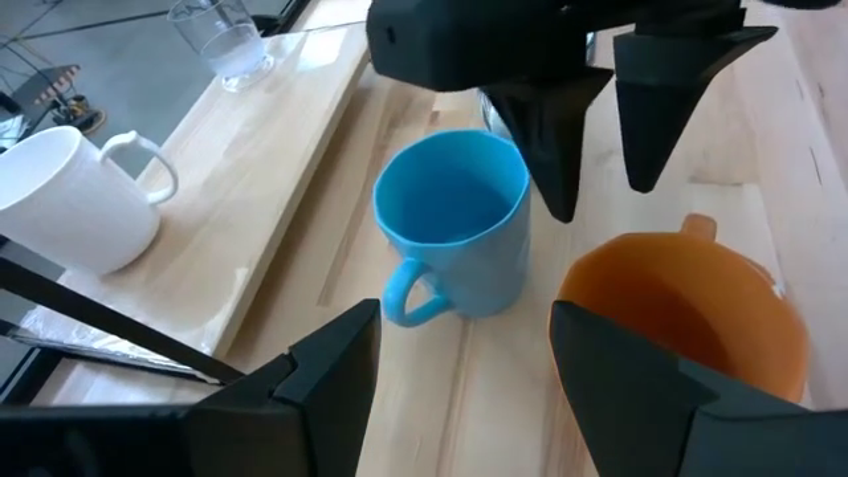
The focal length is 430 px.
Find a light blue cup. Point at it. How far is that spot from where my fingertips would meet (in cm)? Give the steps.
Where the fingertips would meet: pixel (467, 317), depth ≈ 11.0 cm
Light blue cup: pixel (452, 187), depth ≈ 28.9 cm
Ahead = object depth − fingertip depth = 28.9 − 11.0 = 17.9 cm
Right of the fingertips ≈ 0.7 cm
Down from the fingertips ≈ -5.6 cm
Total distance = √(ahead² + right² + down²) = √(17.9² + 0.7² + (-5.6)²) = 18.8 cm
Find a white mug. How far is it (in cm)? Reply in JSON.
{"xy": [77, 212], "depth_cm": 29.4}
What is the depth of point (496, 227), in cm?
21.0
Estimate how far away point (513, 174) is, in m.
0.249
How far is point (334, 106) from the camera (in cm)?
40.3
